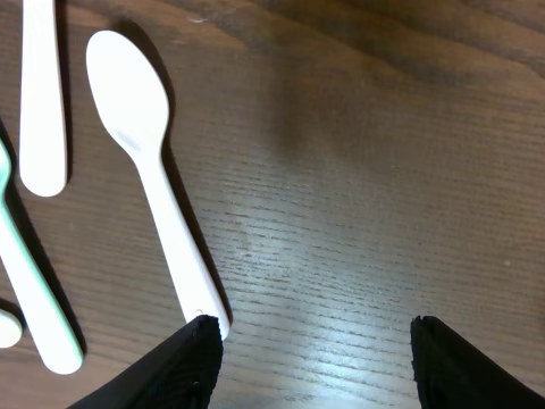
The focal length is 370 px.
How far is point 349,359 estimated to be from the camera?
204mm

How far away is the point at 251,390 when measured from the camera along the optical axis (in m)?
0.216

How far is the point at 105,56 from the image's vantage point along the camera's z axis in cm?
17.1

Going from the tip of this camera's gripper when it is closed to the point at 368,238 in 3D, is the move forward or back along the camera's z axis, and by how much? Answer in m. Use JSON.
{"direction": "forward", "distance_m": 0.091}

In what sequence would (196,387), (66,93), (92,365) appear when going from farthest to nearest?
1. (92,365)
2. (66,93)
3. (196,387)

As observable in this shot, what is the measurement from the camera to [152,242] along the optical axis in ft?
0.657

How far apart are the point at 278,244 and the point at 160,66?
0.337ft

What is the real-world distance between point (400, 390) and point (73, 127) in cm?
22.4

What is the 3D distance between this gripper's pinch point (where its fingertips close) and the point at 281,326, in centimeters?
11.4

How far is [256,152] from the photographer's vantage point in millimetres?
183

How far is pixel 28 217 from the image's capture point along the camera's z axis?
0.205 metres

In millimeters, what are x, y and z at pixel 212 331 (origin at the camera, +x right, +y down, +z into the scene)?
(-15, 33, 97)

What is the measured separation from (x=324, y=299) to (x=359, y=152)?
0.080 m

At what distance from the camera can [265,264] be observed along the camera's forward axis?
19.6cm

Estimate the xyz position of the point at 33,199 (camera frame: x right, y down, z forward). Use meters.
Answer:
(-0.122, -0.003, 0.202)

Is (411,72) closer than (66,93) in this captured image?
Yes

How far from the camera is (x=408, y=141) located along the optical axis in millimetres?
172

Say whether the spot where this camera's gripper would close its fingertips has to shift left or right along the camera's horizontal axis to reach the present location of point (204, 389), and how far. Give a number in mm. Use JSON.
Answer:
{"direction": "left", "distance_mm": 25}

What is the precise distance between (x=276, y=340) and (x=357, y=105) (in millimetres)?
133

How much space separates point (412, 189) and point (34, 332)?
217mm

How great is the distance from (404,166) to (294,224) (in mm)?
62

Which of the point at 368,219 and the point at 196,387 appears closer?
the point at 196,387

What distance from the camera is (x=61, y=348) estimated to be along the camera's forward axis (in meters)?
0.216

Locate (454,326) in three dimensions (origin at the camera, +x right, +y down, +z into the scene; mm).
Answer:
(100, 67, 192)

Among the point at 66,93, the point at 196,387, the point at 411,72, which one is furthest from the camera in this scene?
the point at 66,93

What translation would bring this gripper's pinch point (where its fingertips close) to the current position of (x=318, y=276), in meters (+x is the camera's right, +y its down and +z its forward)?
(0.015, 0.004, 0.099)
